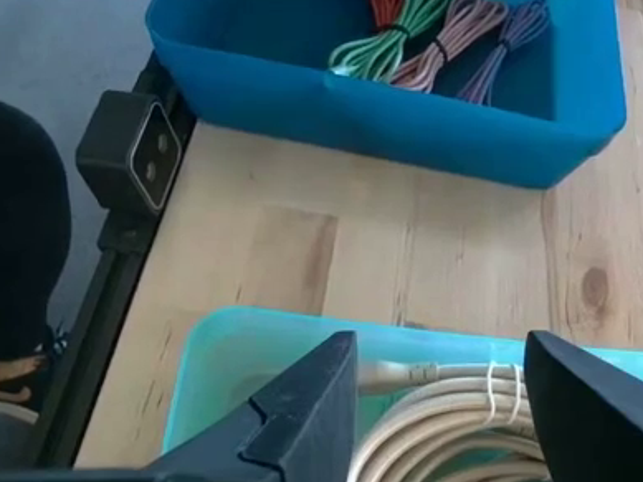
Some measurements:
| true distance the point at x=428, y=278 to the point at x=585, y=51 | 19 centimetres |
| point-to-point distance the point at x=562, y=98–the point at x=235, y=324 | 28 centimetres |
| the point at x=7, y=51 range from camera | 141 centimetres |
